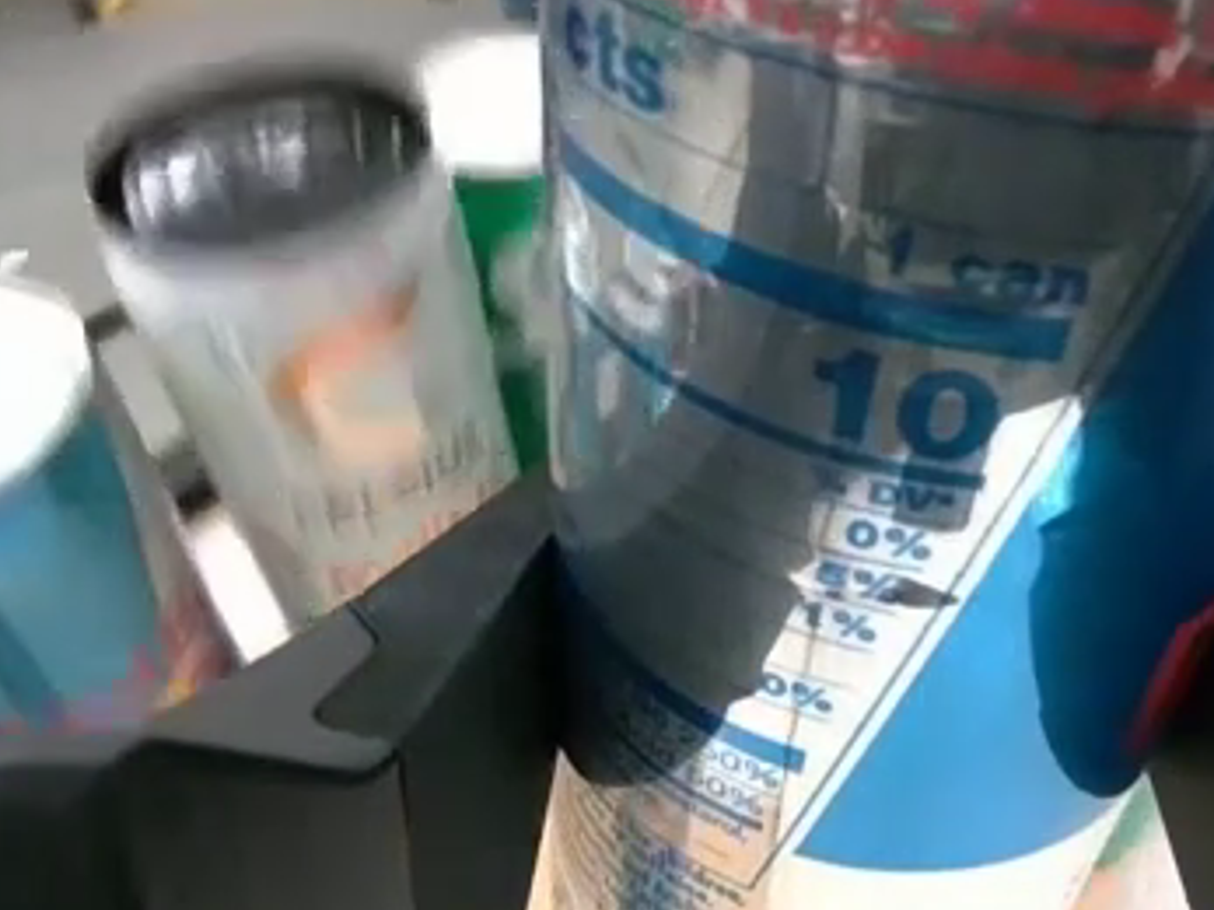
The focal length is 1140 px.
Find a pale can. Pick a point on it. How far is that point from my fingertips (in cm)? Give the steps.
Where the fingertips would meet: at (815, 510), depth ≈ 11.0 cm
Pale can: at (299, 337), depth ≈ 17.4 cm
Ahead = object depth - fingertip depth = 17.4 - 11.0 = 6.4 cm
Right of the fingertips ≈ -7.3 cm
Down from the fingertips ≈ -1.5 cm
Straight-line distance = √(ahead² + right² + down²) = √(6.4² + (-7.3)² + (-1.5)²) = 9.8 cm
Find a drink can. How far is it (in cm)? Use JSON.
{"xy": [631, 617], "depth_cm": 7.9}
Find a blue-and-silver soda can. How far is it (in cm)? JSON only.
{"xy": [981, 302], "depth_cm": 5.6}
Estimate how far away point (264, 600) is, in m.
0.356
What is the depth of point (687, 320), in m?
0.064
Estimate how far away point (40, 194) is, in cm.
189.8
